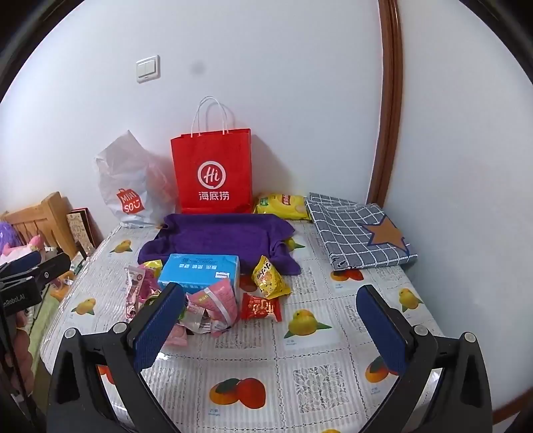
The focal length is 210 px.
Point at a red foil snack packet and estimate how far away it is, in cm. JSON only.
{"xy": [256, 307], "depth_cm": 34.4}
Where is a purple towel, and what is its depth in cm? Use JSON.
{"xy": [249, 236], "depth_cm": 55.7}
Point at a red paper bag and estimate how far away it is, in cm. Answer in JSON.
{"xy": [212, 163], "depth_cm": 53.5}
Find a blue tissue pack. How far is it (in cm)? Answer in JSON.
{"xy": [195, 272], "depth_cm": 36.1}
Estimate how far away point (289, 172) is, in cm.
67.9
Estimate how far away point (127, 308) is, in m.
0.29
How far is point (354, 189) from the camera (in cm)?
72.4
